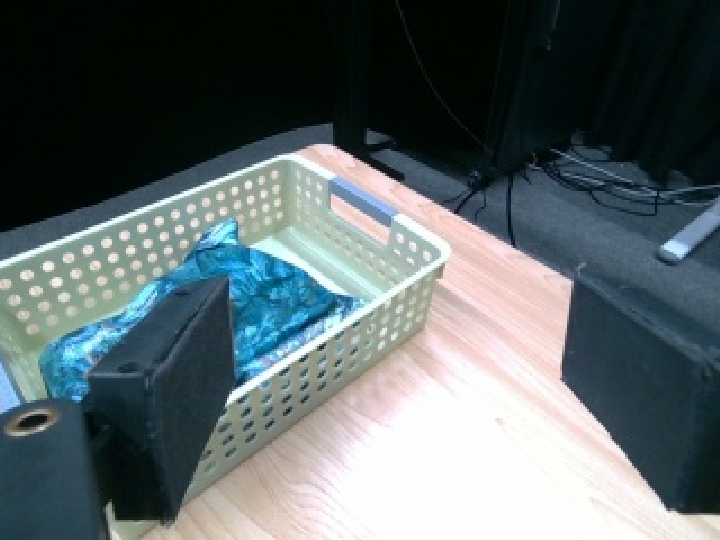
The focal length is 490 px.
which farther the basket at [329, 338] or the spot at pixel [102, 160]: the spot at pixel [102, 160]
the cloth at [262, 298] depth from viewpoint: 37.9 centimeters
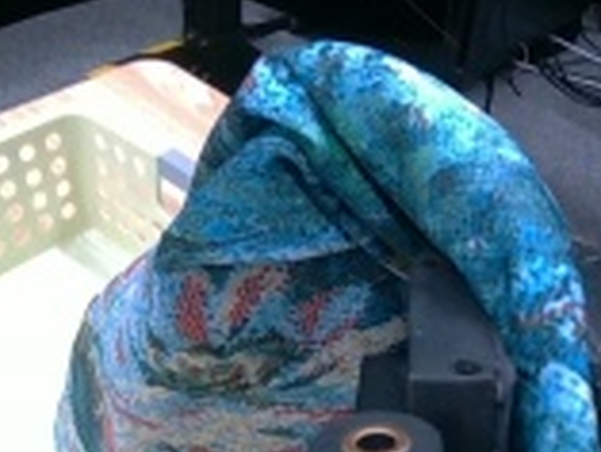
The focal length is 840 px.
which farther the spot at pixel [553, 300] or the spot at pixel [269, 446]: the spot at pixel [269, 446]
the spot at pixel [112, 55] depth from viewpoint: 186.4 centimeters
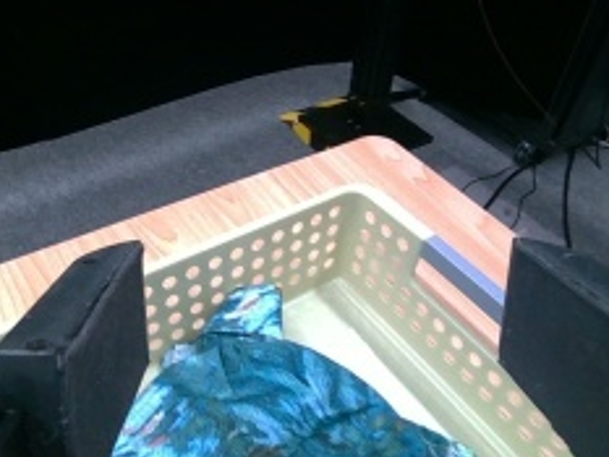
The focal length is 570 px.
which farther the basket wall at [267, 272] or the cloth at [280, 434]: the basket wall
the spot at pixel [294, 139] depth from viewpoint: 165.2 centimeters
